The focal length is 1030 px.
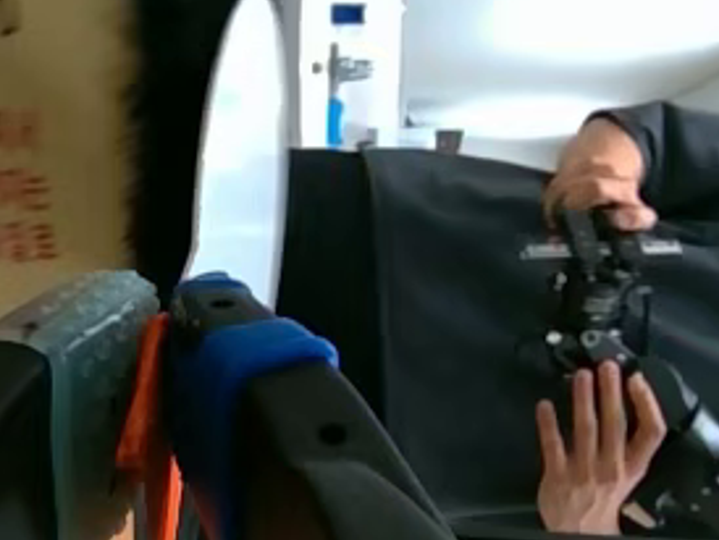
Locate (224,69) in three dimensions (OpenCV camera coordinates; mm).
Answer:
(-19, -27, 140)

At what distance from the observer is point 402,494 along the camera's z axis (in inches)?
3.16

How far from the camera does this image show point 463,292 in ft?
3.591

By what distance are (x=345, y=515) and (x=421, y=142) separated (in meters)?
2.710

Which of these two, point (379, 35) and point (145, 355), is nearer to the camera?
point (145, 355)

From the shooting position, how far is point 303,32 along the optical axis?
2.310 metres

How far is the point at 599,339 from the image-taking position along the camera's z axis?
858mm

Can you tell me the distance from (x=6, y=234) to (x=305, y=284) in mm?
982

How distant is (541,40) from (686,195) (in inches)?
75.84

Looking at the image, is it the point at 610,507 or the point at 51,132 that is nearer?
the point at 51,132

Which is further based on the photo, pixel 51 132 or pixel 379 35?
pixel 379 35

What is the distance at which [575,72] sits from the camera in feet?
10.279

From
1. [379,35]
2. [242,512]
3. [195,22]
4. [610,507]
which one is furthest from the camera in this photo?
[379,35]

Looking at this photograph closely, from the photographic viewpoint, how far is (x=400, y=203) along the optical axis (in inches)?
44.62

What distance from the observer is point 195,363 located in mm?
103

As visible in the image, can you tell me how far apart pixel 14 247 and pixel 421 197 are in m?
0.989

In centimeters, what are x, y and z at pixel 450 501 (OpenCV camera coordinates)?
(9.3, 24.4, 109.0)

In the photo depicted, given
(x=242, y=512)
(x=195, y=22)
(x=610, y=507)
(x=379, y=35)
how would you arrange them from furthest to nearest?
(x=379, y=35), (x=610, y=507), (x=195, y=22), (x=242, y=512)

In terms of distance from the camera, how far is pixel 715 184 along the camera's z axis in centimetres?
115.2

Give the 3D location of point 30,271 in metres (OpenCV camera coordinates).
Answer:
(-0.051, 0.000, 0.156)

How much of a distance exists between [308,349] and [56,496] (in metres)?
0.028

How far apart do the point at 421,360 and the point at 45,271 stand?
0.947 metres

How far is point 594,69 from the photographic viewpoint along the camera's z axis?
3.118 metres
